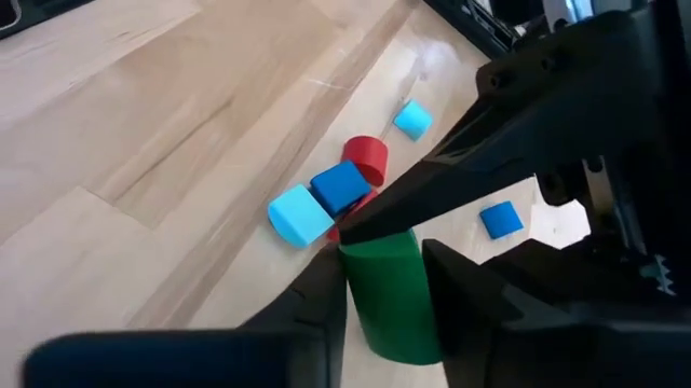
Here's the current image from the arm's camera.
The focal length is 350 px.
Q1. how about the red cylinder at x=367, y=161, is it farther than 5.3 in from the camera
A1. yes

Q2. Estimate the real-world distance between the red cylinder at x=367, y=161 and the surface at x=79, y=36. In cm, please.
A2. About 21.2 cm apart.

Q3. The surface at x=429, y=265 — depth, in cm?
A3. Depth: 9.5 cm.

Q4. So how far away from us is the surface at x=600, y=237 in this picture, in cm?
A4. Depth: 11.5 cm.

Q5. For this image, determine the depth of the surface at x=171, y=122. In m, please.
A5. 0.232 m or so.

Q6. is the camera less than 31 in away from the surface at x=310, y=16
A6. yes

